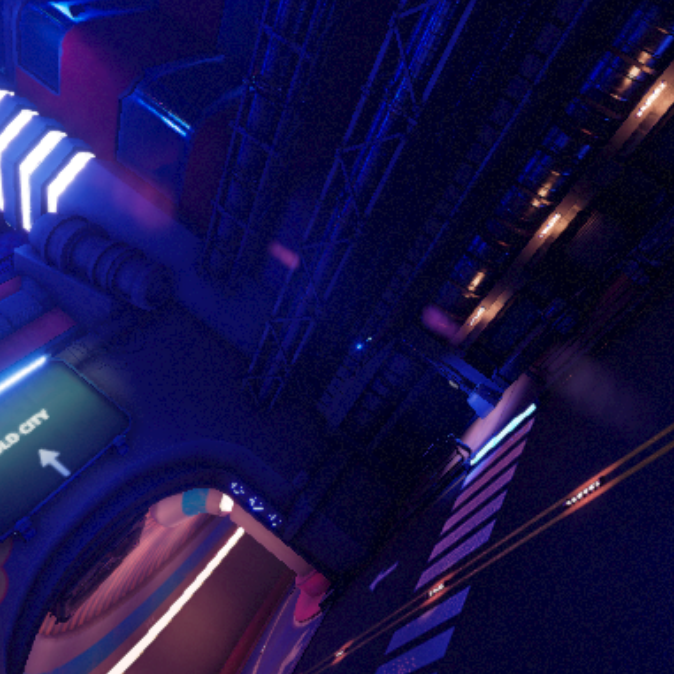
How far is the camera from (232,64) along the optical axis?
36.0 meters

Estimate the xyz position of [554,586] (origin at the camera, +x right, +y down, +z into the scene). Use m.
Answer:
(3.84, 4.32, 10.31)

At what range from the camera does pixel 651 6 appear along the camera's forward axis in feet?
47.4

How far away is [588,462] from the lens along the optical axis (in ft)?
40.2

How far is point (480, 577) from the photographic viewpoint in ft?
45.5

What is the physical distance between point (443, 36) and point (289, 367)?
674 inches

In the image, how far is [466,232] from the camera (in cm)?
2088

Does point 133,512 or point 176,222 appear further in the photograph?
point 176,222

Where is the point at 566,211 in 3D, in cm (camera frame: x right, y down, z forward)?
(774, -428, 1850)

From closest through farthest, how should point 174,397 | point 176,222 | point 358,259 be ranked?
point 358,259 < point 174,397 < point 176,222

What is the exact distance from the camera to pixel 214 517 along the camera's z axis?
216 feet

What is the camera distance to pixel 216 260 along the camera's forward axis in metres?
32.8

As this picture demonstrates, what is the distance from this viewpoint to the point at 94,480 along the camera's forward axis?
27.2m

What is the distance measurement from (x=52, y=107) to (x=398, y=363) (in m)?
28.1

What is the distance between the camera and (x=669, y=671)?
6659 millimetres

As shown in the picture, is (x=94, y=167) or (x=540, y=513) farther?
(x=94, y=167)

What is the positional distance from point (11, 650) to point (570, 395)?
79.8ft

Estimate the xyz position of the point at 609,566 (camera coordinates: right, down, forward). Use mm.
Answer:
(4251, 3527, 9072)

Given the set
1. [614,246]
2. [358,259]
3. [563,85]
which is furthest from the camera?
[358,259]

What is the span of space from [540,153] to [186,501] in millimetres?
29891

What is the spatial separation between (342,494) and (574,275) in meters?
16.8

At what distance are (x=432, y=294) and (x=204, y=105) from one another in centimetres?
1832

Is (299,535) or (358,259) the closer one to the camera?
(358,259)
